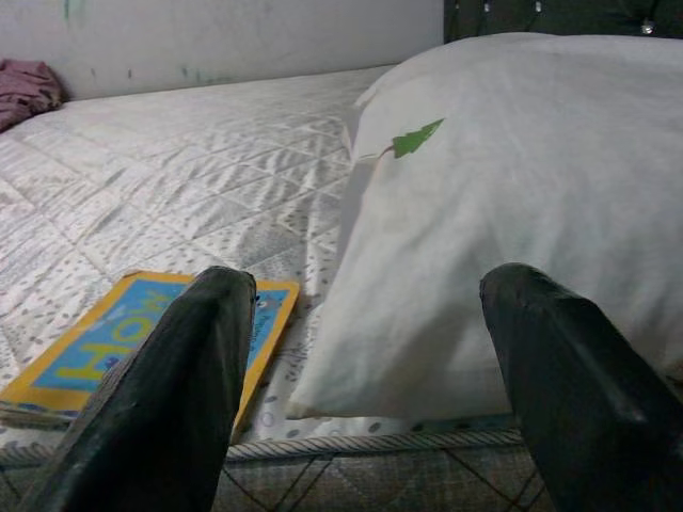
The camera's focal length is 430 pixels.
1. Please verify whether the lens is less than 500 mm from the spot at (394, 426).
(a) Yes (b) No
(a) Yes
2. what is distance of the spot at (53, 216) to the camera
(a) 437 mm (b) 629 mm
(b) 629 mm
3. How far into the scene is the spot at (553, 379), counting from the camera?
(a) 51 mm (b) 145 mm (c) 102 mm (d) 72 mm
(d) 72 mm
4. How much distance separates the camera from the spot at (615, 226)?
(a) 217 mm (b) 90 mm (c) 139 mm
(a) 217 mm
